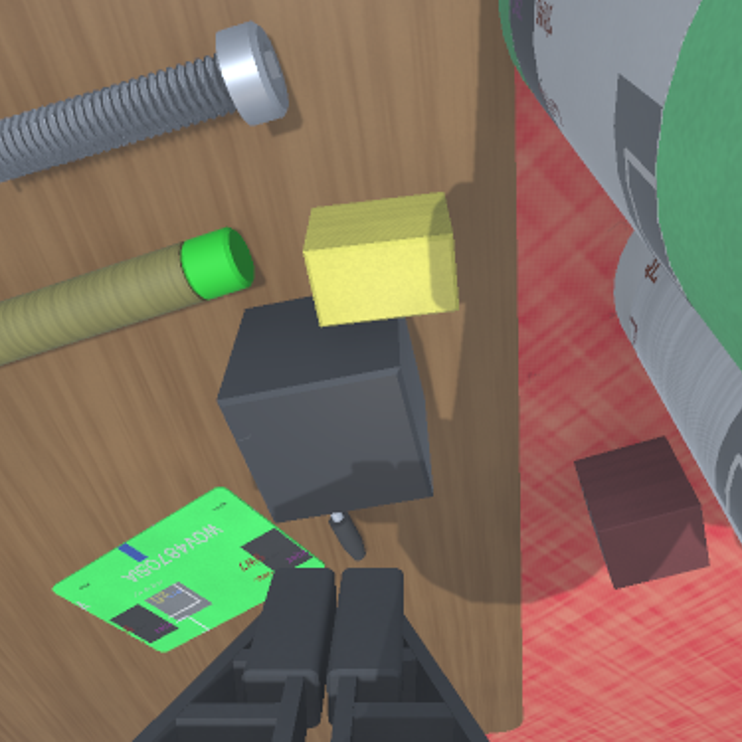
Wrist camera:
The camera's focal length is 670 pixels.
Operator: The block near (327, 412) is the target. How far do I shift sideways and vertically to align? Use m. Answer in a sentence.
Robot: Move 0.007 m to the left and 0.008 m up to align with the block near (327, 412).
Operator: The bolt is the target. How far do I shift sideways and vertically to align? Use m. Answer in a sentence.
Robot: Move 0.045 m to the left and 0.070 m up to align with the bolt.
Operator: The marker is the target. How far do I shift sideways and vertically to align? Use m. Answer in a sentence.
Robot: Move 0.067 m to the left and 0.027 m up to align with the marker.
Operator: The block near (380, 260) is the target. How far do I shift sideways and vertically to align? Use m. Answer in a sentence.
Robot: Move 0.005 m to the right and 0.040 m up to align with the block near (380, 260).
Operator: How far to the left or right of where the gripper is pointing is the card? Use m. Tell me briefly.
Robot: Just about 0.069 m to the left.
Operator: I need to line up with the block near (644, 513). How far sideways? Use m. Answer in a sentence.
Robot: It's 0.079 m to the right.
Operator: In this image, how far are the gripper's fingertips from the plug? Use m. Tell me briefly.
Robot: Approximately 0.124 m.
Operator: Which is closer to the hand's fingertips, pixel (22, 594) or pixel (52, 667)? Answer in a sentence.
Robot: Pixel (22, 594) sits closer.
